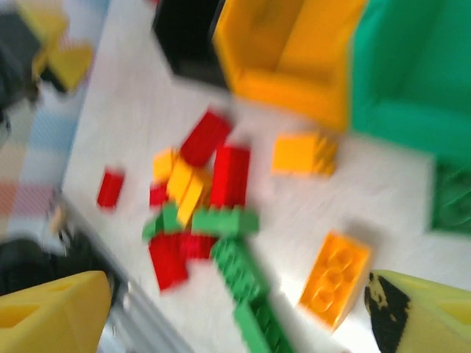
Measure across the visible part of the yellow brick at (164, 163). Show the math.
True size ≈ 3.6 cm
Opposite edges: (164, 151), (164, 180)
Size in pixels = 180 - 151 = 29 px
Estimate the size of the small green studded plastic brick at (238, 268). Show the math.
True size ≈ 6.1 cm
Opposite edges: (223, 239), (254, 298)
Size in pixels = sqrt((254 - 223)^2 + (298 - 239)^2) = 67 px
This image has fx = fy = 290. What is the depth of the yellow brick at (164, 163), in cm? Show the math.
Distance from the camera = focal length * true size / size in pixels = 290 * 3.6 / 29 = 36.0 cm
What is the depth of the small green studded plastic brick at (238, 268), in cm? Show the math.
Distance from the camera = focal length * true size / size in pixels = 290 * 6.1 / 67 = 26.4 cm
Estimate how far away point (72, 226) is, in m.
0.60
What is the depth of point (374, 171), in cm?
21.7
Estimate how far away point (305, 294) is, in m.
0.22
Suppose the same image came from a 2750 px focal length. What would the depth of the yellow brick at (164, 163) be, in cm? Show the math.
Distance from the camera = focal length * true size / size in pixels = 2750 * 3.6 / 29 = 341.4 cm
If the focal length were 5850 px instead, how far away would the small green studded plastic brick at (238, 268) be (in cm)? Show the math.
Distance from the camera = focal length * true size / size in pixels = 5850 * 6.1 / 67 = 532.6 cm
